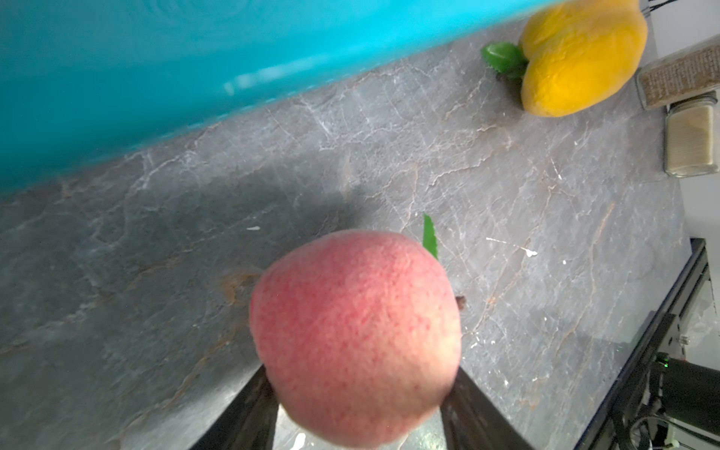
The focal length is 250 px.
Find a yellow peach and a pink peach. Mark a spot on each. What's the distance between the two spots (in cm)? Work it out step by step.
Yellow peach: at (576, 57), depth ~ 16.1 cm
Pink peach: at (354, 335), depth ~ 7.4 cm
Offset in the image plane ~ 19.3 cm
Depth offset = 16.1 - 7.4 = 8.7 cm
Distance = sqrt(offset in the image plane**2 + depth offset**2) = sqrt(19.3**2 + 8.7**2) = 21.2 cm
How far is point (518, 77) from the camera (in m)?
0.217
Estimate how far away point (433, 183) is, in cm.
17.2
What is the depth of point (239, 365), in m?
0.117
